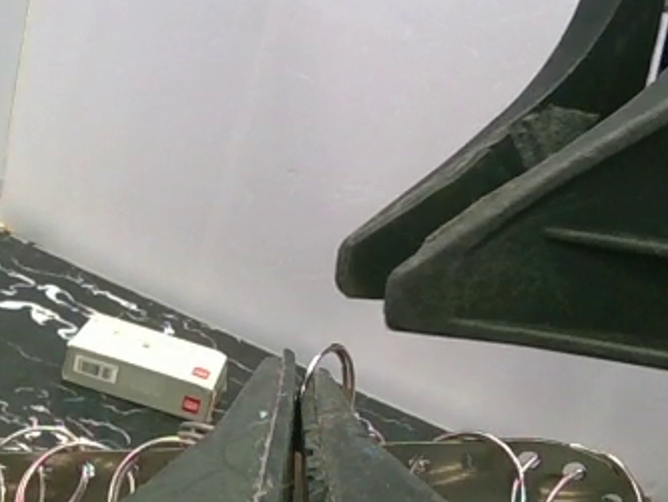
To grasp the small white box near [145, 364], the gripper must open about 5.6 cm.
